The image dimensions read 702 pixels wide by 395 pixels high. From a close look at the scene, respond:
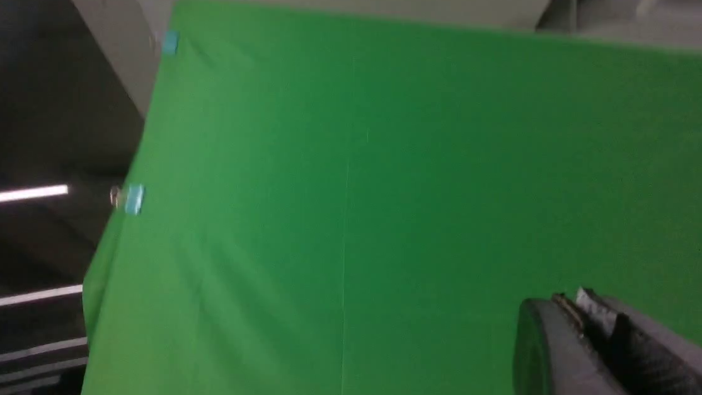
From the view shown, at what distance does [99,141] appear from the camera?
2444 millimetres

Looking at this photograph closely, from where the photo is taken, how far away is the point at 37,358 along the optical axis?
100.49 inches

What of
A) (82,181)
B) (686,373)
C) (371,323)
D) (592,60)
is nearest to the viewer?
(686,373)

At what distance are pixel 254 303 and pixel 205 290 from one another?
0.142ft

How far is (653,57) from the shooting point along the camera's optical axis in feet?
2.04

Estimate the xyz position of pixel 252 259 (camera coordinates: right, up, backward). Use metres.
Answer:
(-0.085, -0.054, -0.492)

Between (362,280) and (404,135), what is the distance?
0.15m

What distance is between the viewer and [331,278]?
491mm

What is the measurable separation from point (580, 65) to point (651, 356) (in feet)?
1.89

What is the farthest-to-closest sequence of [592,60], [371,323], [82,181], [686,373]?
1. [82,181]
2. [592,60]
3. [371,323]
4. [686,373]

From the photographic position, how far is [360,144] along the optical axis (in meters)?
0.54

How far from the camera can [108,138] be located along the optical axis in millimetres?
2437

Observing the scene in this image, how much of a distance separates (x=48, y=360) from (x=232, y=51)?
2.50m

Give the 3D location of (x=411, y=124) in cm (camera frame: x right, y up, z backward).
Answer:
(5.9, 7.2, -55.7)

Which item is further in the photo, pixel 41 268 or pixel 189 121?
pixel 41 268

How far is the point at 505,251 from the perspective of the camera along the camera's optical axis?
51.8 centimetres

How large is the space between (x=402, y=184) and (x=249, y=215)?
14.4 cm

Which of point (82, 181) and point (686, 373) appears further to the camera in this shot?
point (82, 181)

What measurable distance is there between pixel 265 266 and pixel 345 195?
97 mm

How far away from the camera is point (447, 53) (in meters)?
0.59

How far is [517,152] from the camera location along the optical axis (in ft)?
1.83

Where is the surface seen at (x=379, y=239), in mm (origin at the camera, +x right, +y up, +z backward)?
(26, -37, -509)
